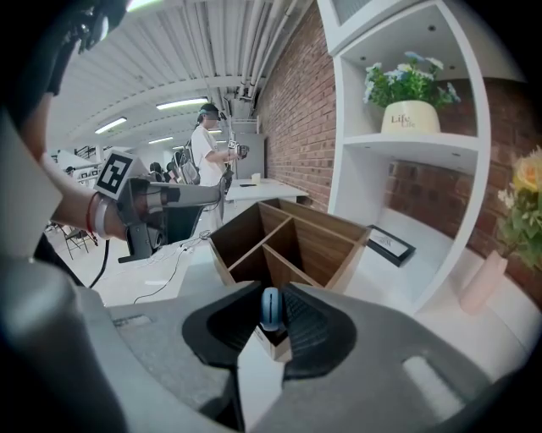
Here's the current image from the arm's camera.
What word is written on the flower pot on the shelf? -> Life
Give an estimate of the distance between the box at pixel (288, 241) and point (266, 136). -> 2.475m
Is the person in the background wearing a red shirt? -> No, the person's shirt is white.
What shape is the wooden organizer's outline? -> It is a rectangular box with open compartments.
